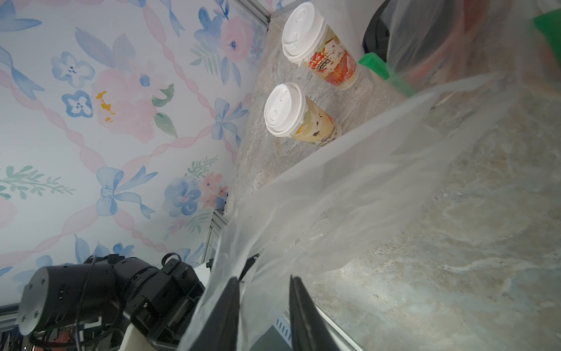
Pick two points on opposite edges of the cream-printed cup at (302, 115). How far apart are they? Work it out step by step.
True span: about 8.0 cm
Edges: (283, 136), (314, 103)
Span in pixels = sqrt((314 - 283)^2 + (136 - 103)^2) = 45 px
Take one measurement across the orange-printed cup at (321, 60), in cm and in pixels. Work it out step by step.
True span: about 18.3 cm
Edges: (289, 16), (343, 90)
Span in pixels = sqrt((343 - 289)^2 + (90 - 16)^2) = 92 px
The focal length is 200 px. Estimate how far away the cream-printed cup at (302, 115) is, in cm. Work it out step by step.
Depth = focal length * true span / span in pixels = 200 * 8.0 / 45 = 35.6 cm
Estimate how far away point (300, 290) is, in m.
0.081
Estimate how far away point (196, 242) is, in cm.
81.6
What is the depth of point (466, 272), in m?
0.282
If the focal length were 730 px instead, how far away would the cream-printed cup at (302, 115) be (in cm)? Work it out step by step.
Depth = focal length * true span / span in pixels = 730 * 8.0 / 45 = 129.8 cm
